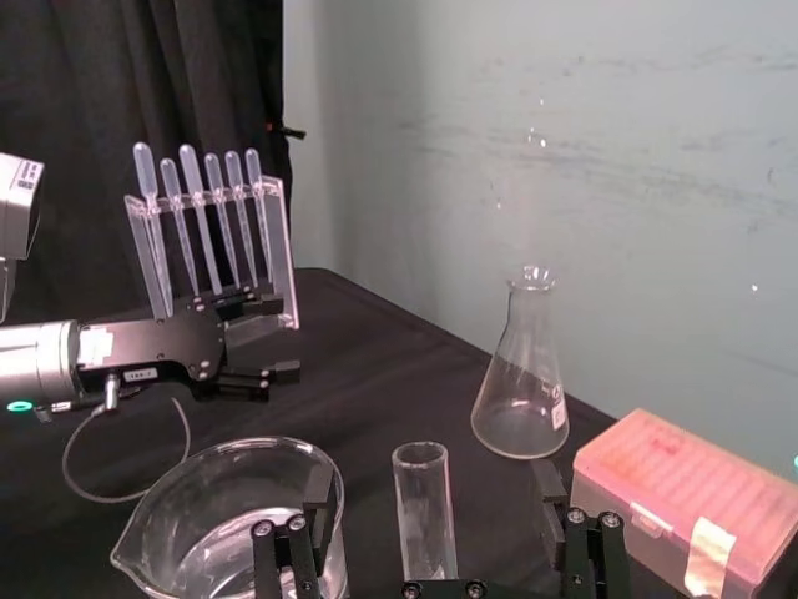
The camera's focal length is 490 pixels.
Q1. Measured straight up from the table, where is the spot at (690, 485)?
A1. 6.1 centimeters

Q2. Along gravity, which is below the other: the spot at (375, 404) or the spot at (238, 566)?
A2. the spot at (375, 404)

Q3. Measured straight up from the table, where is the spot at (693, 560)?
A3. 4.2 centimeters

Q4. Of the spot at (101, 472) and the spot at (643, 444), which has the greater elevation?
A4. the spot at (643, 444)

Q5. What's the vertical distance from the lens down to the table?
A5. 29.9 centimeters

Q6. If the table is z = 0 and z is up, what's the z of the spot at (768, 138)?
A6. 23.8 centimeters

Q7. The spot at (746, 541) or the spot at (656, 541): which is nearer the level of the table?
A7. the spot at (656, 541)

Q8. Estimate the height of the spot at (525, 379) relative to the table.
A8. 7.7 centimeters

